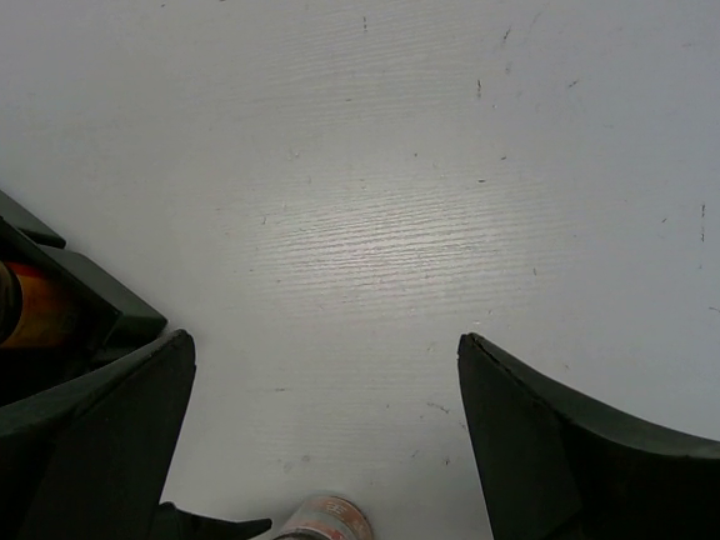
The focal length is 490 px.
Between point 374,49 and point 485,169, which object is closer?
point 485,169

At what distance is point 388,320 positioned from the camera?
13.84 inches

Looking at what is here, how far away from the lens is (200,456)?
0.364 m

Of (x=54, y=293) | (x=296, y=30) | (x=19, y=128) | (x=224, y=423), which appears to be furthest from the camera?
(x=19, y=128)

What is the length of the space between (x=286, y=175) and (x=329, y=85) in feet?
0.254

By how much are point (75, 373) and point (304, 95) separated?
25.9 centimetres

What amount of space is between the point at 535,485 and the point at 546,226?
27.8cm

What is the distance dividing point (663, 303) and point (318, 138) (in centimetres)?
26.7

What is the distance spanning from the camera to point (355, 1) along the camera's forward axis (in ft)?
1.275

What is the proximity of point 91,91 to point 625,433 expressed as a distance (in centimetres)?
48.2

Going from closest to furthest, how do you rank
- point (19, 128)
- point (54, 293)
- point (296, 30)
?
point (54, 293), point (296, 30), point (19, 128)

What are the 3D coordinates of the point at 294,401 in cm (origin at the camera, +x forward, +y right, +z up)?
(35.6, -4.8, -9.7)

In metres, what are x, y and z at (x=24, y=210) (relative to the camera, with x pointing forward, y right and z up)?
(0.414, -0.291, 0.052)

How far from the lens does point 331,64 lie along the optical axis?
1.265 ft

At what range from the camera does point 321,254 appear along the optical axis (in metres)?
0.367

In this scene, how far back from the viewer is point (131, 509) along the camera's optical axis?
102 millimetres

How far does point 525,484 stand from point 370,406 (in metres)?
0.260

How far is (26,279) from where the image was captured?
306 millimetres

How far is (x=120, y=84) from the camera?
0.420 metres

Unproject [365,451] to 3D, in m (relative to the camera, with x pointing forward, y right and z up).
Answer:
(0.342, 0.004, -0.129)

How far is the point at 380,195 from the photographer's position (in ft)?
1.196

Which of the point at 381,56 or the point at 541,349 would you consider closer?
the point at 541,349
